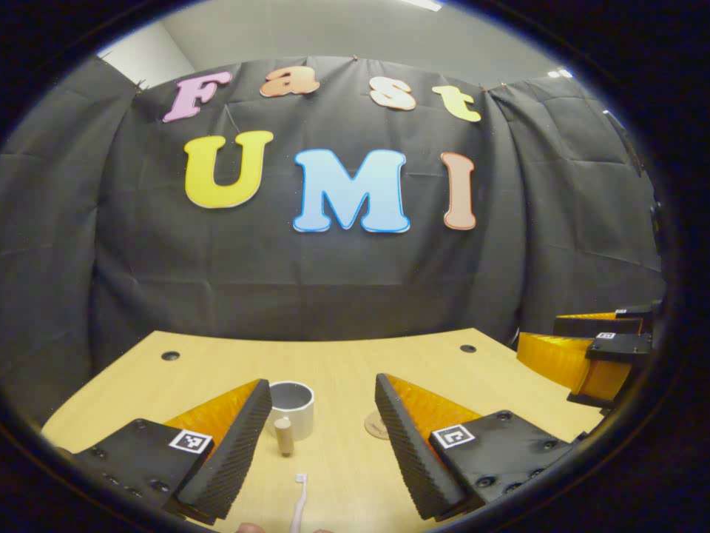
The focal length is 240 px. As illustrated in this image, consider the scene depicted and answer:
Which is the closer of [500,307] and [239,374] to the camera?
[239,374]

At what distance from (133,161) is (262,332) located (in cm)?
105.0

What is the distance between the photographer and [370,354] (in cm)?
66.5

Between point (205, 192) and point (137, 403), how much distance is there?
0.79 m

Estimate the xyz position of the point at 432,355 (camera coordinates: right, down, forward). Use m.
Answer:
(0.250, 0.307, 0.663)

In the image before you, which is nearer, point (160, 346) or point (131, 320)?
point (160, 346)

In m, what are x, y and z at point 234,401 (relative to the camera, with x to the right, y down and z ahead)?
(-0.060, 0.081, 0.094)

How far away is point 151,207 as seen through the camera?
643mm

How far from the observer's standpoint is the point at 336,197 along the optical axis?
0.79m

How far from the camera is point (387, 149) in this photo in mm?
815

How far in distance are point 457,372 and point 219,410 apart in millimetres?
647

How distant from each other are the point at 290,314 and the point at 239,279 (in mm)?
226

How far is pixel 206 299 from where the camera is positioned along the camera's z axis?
72.3 cm

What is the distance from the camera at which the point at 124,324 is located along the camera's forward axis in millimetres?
632

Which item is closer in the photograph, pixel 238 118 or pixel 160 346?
pixel 160 346

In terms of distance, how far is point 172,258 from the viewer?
2.240ft

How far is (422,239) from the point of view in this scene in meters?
0.85

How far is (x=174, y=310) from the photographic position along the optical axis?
0.69 metres

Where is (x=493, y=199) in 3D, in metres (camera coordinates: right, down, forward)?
(0.627, -0.333, 0.883)

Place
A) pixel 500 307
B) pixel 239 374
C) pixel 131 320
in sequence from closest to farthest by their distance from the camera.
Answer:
1. pixel 239 374
2. pixel 131 320
3. pixel 500 307

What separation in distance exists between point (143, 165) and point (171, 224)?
0.38 metres

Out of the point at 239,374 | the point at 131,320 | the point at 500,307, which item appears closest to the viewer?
the point at 239,374

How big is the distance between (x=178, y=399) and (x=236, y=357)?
0.25 meters
